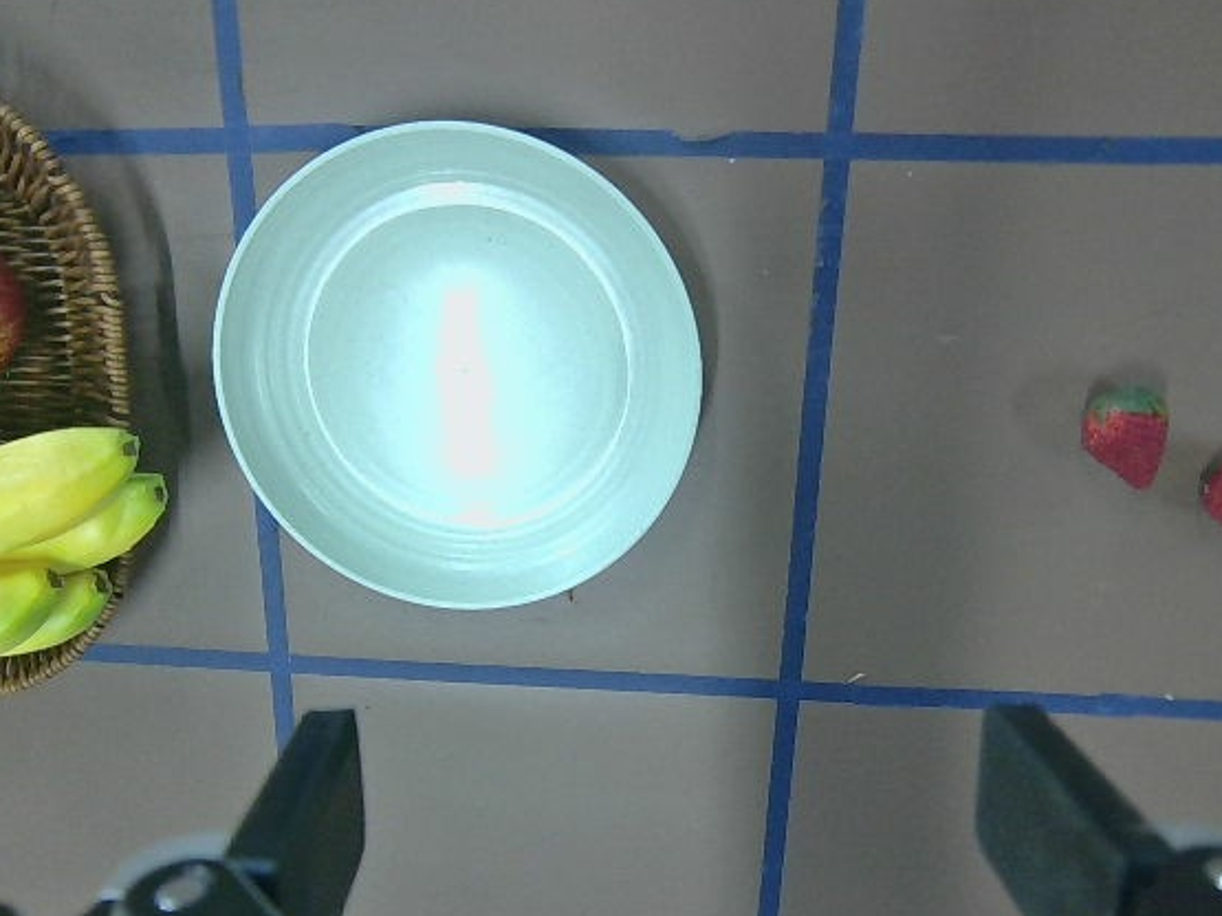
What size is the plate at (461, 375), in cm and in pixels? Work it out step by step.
Actual span: about 19.5 cm
Edges: (214, 365), (701, 365)
Span in pixels = 701 - 214 = 487 px
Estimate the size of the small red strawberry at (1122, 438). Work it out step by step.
Actual span: about 3.3 cm
Edges: (1108, 467), (1147, 390)
Span in pixels = sqrt((1147 - 1108)^2 + (467 - 390)^2) = 86 px
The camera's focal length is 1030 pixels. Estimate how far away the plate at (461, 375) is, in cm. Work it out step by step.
Distance = focal length * actual span / span in pixels = 1030 * 19.5 / 487 = 41.2 cm
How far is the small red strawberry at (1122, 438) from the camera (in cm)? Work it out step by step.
Distance = focal length * actual span / span in pixels = 1030 * 3.3 / 86 = 39.5 cm
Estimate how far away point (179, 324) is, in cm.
44.0
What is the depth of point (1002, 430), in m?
0.427
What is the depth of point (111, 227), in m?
0.429
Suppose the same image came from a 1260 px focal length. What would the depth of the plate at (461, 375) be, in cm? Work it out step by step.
Distance = focal length * actual span / span in pixels = 1260 * 19.5 / 487 = 50.5 cm
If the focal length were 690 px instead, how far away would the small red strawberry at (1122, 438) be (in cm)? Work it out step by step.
Distance = focal length * actual span / span in pixels = 690 * 3.3 / 86 = 26.5 cm
